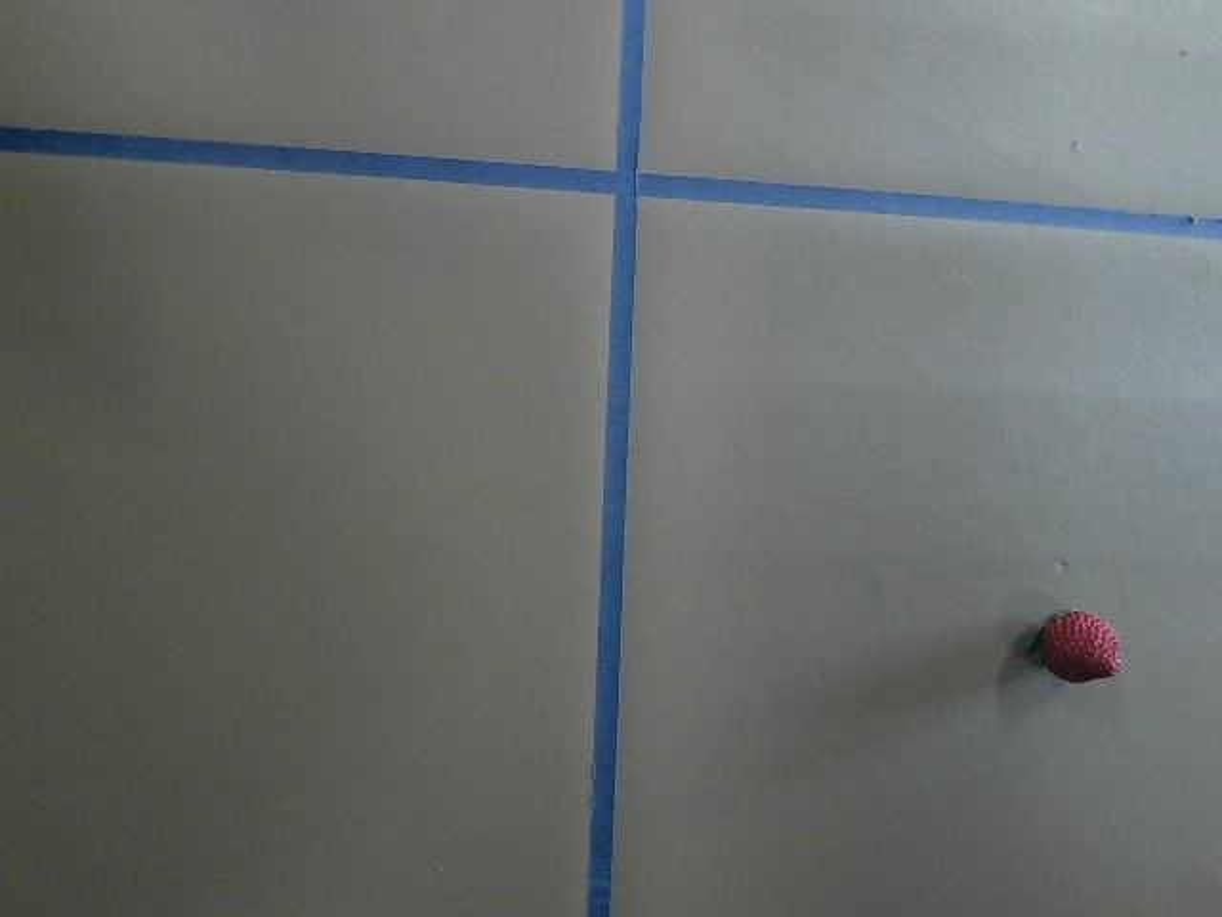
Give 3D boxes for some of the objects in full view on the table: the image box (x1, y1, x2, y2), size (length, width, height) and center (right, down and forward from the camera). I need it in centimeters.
red strawberry: [1039, 609, 1123, 684]; [3.0, 2.3, 3.5]; [19.9, 8.1, 38.4] cm

